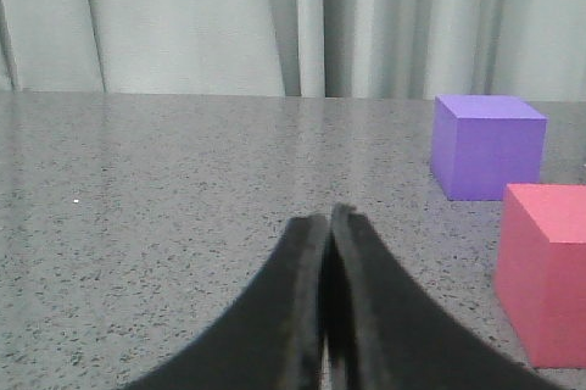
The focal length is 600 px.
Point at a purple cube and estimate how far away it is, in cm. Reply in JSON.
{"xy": [489, 137], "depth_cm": 39.9}
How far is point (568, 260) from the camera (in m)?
0.239
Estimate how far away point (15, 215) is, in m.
0.375
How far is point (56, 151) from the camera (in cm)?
48.2
